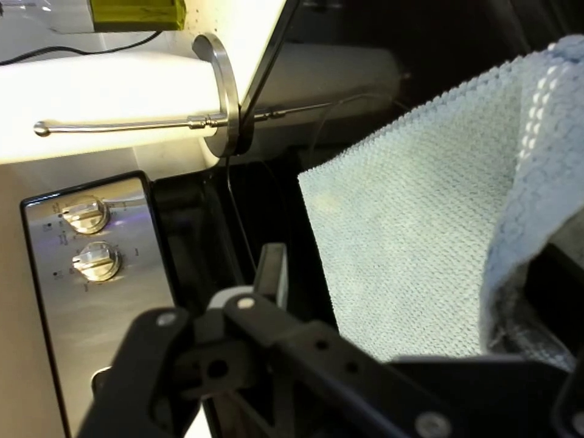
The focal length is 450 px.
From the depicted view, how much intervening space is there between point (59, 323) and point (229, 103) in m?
0.351

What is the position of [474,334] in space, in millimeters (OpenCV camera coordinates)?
(109, 70, 259)

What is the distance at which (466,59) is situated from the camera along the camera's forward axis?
23.9cm

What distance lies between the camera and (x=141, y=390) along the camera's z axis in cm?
8.8

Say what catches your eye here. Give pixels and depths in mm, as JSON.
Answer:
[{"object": "paper towel roll", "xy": [98, 109], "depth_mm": 539}, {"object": "control panel", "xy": [104, 291], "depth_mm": 602}]

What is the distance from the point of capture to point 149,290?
23.90 inches

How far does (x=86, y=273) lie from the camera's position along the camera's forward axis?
60.1 centimetres

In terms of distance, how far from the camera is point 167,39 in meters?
0.750

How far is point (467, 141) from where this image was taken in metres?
0.229

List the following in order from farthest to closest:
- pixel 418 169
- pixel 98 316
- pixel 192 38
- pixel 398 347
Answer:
pixel 192 38
pixel 98 316
pixel 398 347
pixel 418 169

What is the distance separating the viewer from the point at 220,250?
2.304 feet

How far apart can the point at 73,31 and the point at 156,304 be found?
41.7 cm

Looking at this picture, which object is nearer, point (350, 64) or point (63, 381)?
point (350, 64)

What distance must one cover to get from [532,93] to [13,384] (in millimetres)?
692

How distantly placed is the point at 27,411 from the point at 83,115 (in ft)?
1.286

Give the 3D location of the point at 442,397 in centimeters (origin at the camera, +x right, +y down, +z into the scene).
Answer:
(2.9, 3.4, 8.4)

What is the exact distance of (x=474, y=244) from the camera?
0.244 metres

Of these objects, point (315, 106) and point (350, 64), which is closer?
point (350, 64)
